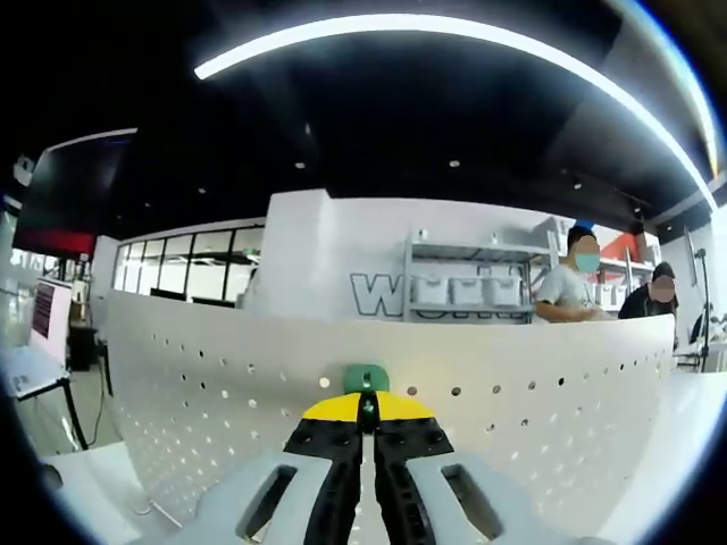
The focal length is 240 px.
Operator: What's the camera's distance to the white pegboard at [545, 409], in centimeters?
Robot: 10.8 cm from the camera.
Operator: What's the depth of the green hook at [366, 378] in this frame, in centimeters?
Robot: Approximately 12.4 cm.
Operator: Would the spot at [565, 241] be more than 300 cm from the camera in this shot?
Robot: Nope
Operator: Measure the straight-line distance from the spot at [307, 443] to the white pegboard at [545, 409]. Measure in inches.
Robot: About 5.8 in.
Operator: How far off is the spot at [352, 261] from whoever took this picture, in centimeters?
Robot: I'd say 273.6 cm.
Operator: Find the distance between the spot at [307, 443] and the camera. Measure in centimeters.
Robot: Estimated at 6.1 cm.
